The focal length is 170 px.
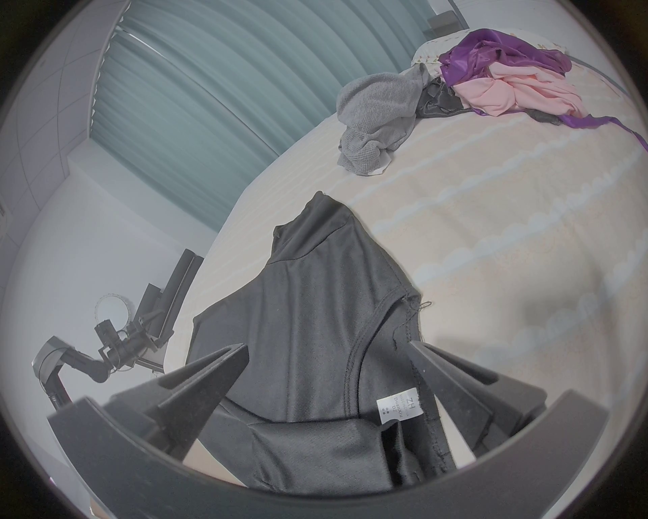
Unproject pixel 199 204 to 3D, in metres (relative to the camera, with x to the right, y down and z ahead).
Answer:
(-1.666, -0.729, 1.975)

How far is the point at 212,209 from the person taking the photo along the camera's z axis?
6.717 ft

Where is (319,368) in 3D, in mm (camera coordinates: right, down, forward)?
(-4, 103, 149)

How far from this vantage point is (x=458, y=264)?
0.121m

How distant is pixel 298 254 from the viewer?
259 mm

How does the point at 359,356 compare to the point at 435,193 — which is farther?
the point at 435,193

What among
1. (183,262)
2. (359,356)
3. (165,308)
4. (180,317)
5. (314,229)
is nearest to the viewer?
(359,356)

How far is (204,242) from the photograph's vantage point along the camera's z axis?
87.69 inches

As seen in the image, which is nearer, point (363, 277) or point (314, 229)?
point (363, 277)

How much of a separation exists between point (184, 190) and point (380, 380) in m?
2.631

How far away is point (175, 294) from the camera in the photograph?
67.60 inches

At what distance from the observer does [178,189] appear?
1745 millimetres

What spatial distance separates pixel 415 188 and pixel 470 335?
16.9cm

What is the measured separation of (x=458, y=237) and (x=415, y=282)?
5.7 centimetres

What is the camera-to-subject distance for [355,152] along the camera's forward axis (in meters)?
0.243

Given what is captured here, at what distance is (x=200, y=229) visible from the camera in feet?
7.289

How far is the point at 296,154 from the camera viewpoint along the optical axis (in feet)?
2.440

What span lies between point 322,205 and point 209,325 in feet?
1.275

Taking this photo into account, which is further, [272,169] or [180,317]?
[272,169]

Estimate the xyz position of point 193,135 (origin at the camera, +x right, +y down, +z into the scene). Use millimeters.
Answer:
(-1254, -1187, 1206)

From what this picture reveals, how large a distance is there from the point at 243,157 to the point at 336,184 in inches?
63.08

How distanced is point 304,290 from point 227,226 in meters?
0.903

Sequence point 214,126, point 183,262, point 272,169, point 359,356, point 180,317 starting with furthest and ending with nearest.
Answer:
point 183,262
point 214,126
point 272,169
point 180,317
point 359,356
